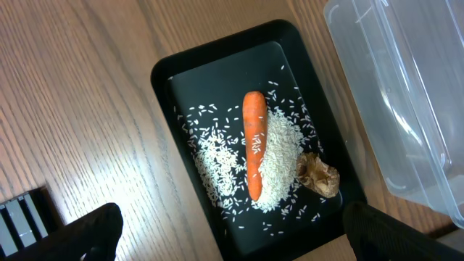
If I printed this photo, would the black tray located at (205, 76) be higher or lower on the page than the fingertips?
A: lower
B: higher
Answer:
B
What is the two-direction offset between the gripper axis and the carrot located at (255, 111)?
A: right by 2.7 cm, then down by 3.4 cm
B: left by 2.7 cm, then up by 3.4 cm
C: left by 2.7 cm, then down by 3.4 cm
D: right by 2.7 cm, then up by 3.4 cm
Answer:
A
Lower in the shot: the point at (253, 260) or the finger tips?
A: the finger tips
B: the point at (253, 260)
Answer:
B
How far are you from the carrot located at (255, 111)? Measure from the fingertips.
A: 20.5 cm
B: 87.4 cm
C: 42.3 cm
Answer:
A
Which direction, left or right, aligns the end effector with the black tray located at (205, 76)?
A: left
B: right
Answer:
A
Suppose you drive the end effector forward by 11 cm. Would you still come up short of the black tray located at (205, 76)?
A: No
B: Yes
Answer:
B
